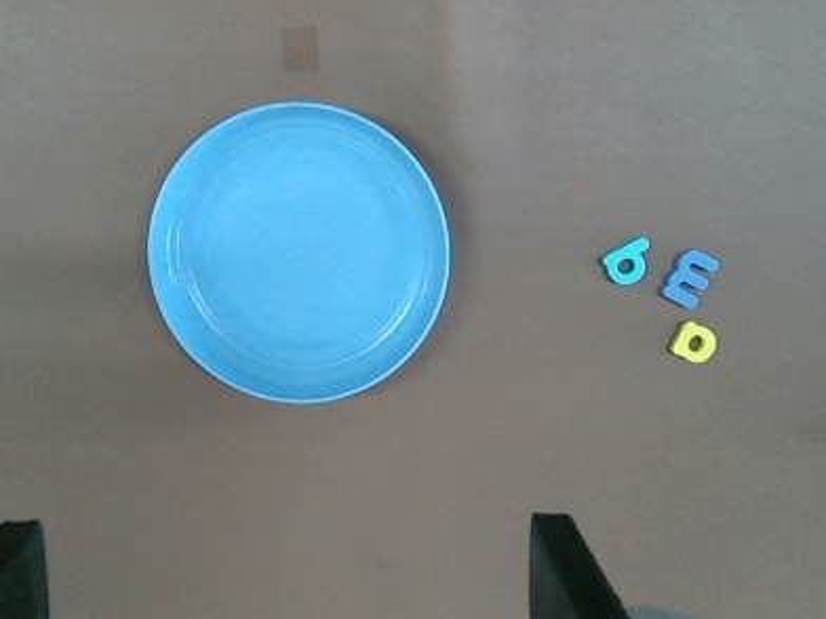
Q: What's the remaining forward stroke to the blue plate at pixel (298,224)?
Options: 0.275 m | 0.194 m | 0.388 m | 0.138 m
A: 0.388 m
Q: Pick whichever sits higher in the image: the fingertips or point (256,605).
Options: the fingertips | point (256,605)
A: the fingertips
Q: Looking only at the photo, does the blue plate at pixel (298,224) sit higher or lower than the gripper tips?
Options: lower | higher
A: higher
